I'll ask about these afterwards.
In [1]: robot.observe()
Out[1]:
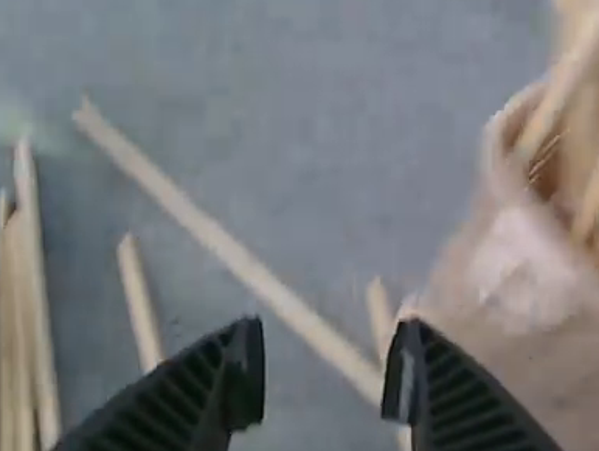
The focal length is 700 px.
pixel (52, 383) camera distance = 286 mm
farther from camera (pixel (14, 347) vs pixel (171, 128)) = Pixel (171, 128)
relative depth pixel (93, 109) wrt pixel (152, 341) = 45 mm
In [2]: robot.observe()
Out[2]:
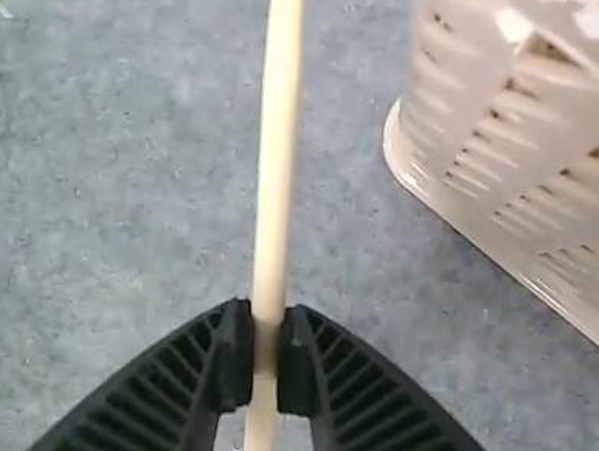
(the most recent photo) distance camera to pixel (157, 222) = 225 mm
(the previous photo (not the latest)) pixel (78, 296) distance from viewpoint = 301 mm
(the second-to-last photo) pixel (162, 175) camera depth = 325 mm
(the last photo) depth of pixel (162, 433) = 98 mm
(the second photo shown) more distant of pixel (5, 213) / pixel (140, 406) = Pixel (5, 213)
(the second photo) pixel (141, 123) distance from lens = 230 mm
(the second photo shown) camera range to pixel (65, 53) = 235 mm
